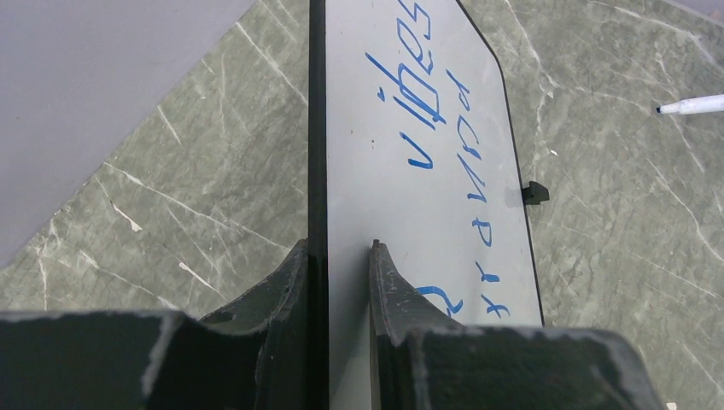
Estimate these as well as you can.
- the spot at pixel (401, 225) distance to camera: 17.1 centimetres.
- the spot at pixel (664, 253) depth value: 37.2 centimetres.
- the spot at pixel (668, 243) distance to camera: 37.5 centimetres.
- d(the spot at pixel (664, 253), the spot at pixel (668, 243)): 1.1 centimetres.
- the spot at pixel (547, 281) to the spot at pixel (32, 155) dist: 54.0 centimetres.
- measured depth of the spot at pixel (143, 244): 40.6 centimetres.
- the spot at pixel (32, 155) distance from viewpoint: 37.2 centimetres.
